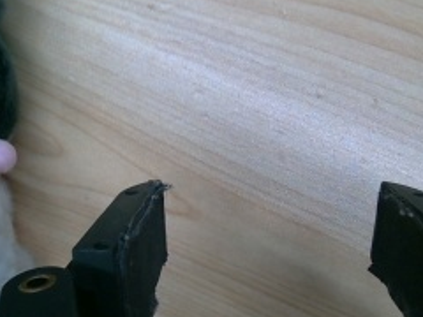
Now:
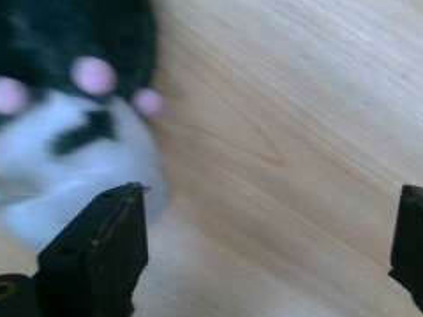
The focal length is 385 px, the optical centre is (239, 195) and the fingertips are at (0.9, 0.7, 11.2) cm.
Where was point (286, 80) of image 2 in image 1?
[183, 118]
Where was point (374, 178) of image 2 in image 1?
[307, 216]
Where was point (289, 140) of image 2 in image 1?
[196, 185]
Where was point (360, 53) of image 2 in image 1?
[262, 79]
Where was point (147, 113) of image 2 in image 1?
out of view
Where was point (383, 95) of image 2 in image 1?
[298, 119]
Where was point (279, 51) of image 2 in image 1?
[170, 90]
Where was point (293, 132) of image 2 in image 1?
[199, 176]
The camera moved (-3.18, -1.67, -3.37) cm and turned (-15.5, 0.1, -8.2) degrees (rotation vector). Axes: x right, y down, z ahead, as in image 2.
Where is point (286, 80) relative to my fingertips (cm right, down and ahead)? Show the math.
Same point in image 1: (183, 118)
Lens distortion: small
Without the rotation = (183, 118) rotated by (15.5, -0.1, 8.2) degrees = (197, -8)
Disparity in x = 197 - 286 = -89 px
Pixels from centre = 197 - 239 = -42 px
Depth = (focal length * move right - pixels from centre * move ahead) / disparity = (385 * (-3.18) - (-42) * (-3.37)) / (-89) = (-1224.3 - 141.54) / (-89) = -1365.84 / (-89) = 15.3 cm
Right of the camera = (x - centre x) * depth / focal length = (286 - 239) * 15.3 / 385 = 1.9 cm
Down from the camera = (y - centre y) * depth / focal length = (80 - 195) * 15.3 / 385 = -4.6 cm
Offset = (right, down, depth) - fingertips = (1.9, -4.6, 15.3) - (0.9, 0.7, 11.2) = (1.0, -5.3, 4.1) cm
Between the fingers? no
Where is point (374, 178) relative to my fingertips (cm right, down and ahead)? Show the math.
Same point in image 1: (307, 216)
Lens distortion: small
Without the rotation = (307, 216) rotated by (15.5, -0.1, 8.2) degrees = (311, 121)
Disparity in x = 311 - 374 = -63 px
Pixels from centre = 311 - 239 = 72 px
Depth = (focal length * move right - pixels from centre * move ahead) / disparity = (385 * (-3.18) - 72 * (-3.37)) / (-63) = (-1224.3 - (-242.64)) / (-63) = -981.66 / (-63) = 15.6 cm
Right of the camera = (x - centre x) * depth / focal length = (374 - 239) * 15.6 / 385 = 5.5 cm
Down from the camera = (y - centre y) * depth / focal length = (178 - 195) * 15.6 / 385 = -0.7 cm
Offset = (right, down, depth) - fingertips = (5.5, -0.7, 15.6) - (0.9, 0.7, 11.2) = (4.6, -1.4, 4.4) cm
Between the fingers? no
